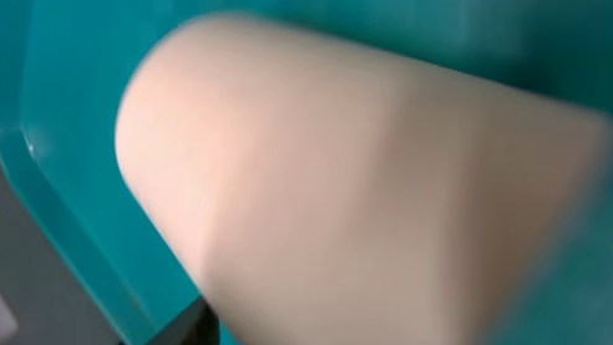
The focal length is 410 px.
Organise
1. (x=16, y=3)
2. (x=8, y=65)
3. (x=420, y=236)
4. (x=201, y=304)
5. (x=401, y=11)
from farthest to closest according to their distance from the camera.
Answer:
(x=8, y=65) > (x=16, y=3) > (x=401, y=11) > (x=201, y=304) > (x=420, y=236)

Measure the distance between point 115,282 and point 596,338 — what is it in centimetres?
23.6

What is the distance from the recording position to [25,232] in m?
0.25

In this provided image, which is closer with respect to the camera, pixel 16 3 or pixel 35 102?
pixel 16 3

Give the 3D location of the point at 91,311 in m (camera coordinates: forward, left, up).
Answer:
(0.241, 0.131, -0.085)

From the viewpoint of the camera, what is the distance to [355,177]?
71mm

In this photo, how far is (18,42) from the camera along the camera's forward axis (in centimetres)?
21.0

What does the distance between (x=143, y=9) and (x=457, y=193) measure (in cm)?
14.7

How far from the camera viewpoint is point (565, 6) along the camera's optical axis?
91 mm

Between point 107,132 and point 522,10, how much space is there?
0.18m

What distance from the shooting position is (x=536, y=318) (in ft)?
0.38

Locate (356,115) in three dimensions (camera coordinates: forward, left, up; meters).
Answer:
(0.074, -0.009, 0.010)

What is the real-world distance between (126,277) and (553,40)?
236mm

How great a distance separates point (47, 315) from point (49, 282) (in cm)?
2.0

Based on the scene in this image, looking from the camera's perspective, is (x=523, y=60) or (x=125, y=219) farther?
(x=125, y=219)

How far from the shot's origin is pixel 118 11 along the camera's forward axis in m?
0.17

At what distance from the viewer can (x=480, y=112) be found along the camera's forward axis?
0.07 m

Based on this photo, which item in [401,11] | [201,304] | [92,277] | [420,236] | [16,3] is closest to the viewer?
[420,236]

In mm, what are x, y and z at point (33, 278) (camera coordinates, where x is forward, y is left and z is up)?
(234, 163, -63)

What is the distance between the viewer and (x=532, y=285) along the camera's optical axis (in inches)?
4.49

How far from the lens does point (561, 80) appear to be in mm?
96

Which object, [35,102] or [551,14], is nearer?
[551,14]

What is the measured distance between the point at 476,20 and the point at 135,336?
0.24m
